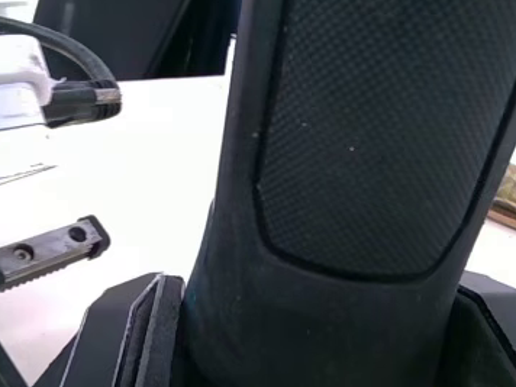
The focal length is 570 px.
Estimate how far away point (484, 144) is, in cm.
6.4
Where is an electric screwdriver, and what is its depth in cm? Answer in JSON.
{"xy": [397, 41], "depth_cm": 5.9}
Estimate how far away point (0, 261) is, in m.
0.164
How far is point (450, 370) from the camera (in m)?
0.082
